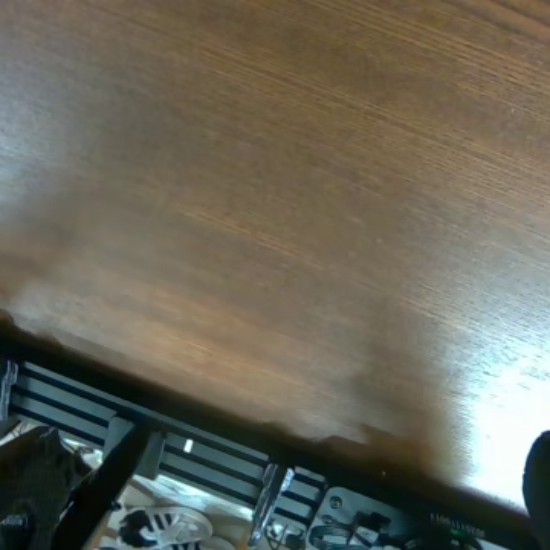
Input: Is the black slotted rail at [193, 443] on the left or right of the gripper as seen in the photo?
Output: Left.
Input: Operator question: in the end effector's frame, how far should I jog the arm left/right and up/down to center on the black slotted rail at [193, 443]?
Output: Left 8.1 cm / down 20.9 cm.
